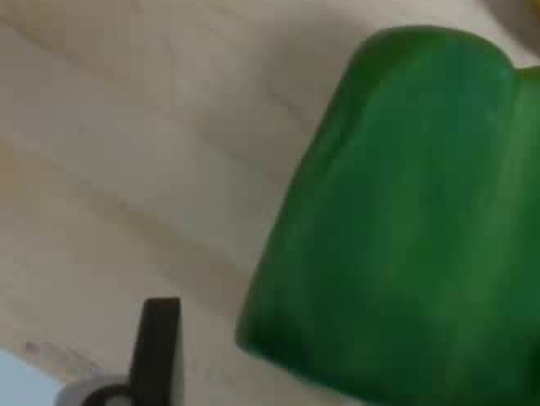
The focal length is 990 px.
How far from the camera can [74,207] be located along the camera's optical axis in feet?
0.81

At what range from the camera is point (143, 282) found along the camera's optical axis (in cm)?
24.4

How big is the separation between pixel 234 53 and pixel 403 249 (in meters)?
0.09

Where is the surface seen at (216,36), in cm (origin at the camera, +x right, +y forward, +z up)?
(-1.4, 25.1, 4.2)

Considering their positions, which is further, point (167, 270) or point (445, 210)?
point (167, 270)

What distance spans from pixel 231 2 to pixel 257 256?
6.5cm

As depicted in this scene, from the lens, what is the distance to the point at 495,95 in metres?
0.19

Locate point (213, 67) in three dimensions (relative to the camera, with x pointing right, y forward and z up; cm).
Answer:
(-1.4, 25.0, 3.4)

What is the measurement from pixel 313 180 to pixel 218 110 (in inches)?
2.53

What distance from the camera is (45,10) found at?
0.824 feet

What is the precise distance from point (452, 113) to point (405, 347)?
4.6 cm

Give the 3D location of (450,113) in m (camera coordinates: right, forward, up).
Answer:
(0.035, 0.191, 0.017)

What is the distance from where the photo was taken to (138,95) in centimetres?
24.9

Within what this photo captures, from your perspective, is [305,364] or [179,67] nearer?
[305,364]

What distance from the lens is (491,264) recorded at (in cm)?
18.7

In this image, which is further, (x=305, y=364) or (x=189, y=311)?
(x=189, y=311)

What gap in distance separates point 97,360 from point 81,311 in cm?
1.3

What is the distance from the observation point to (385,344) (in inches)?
7.20

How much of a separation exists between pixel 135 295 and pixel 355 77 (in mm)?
82

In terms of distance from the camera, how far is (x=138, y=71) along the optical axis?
0.820ft

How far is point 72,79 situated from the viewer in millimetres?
249
